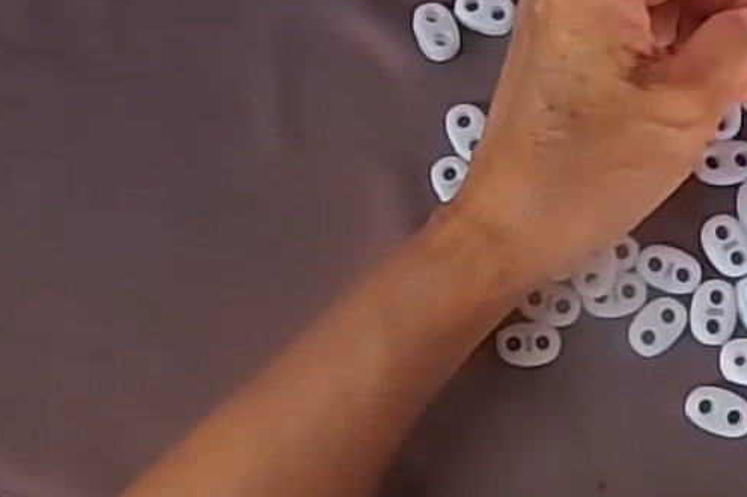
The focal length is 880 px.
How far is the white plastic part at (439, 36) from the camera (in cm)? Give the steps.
Endpoints: (436, 3), (437, 63)
Actual size ≈ 2.2 cm
Size in pixels = √((437 − 436)² + (63 − 3)²) = 60 px
Depth = focal length × actual size ÷ size in pixels = 880 × 2.2 ÷ 60 = 32.3 cm
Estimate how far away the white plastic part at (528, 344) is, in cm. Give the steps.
Endpoints: (495, 344), (562, 344)
Actual size ≈ 2.4 cm
Size in pixels = 562 − 495 = 67 px
Depth = focal length × actual size ÷ size in pixels = 880 × 2.4 ÷ 67 = 31.5 cm
